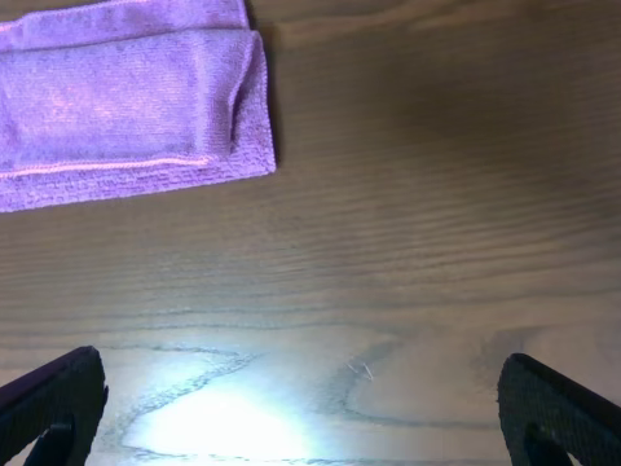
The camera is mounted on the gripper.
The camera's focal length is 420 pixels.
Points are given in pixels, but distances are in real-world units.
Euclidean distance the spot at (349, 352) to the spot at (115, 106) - 20.4 cm
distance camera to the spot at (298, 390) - 24.7 cm
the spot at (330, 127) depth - 24.9 cm
